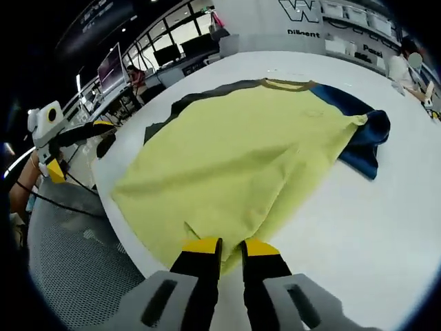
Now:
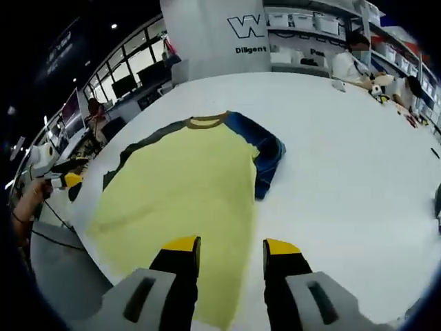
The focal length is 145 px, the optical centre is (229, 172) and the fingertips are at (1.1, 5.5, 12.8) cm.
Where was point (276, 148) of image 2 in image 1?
[386, 123]
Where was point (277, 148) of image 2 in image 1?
[387, 123]
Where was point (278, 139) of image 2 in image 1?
[386, 117]
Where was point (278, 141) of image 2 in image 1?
[386, 118]
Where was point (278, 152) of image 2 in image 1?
[388, 127]
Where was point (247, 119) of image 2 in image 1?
[341, 92]
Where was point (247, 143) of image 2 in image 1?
[343, 114]
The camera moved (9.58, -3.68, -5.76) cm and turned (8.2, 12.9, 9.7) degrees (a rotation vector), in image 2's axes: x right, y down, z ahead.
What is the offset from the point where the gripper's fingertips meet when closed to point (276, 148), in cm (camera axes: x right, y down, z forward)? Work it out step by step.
Same point in image 1: (386, 123)
Lens distortion: too large to triangulate
Depth by eye ~ 20.1 cm
Right of the camera ~ 6.9 cm
Down from the camera ~ -3.5 cm
From the fingertips = (right, down, depth) - fingertips = (6.9, -3.5, 20.1) - (1.1, 5.5, 12.8) = (5.8, -9.0, 7.3) cm
Would closing now pinch that exact spot? no
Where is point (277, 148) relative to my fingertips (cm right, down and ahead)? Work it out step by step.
Same point in image 1: (387, 123)
Lens distortion: too large to triangulate
Depth by eye ~ 20.0 cm
Right of the camera ~ 7.0 cm
Down from the camera ~ -3.5 cm
From the fingertips = (right, down, depth) - fingertips = (7.0, -3.5, 20.0) - (1.1, 5.5, 12.8) = (5.9, -9.0, 7.2) cm
Would closing now pinch that exact spot? no
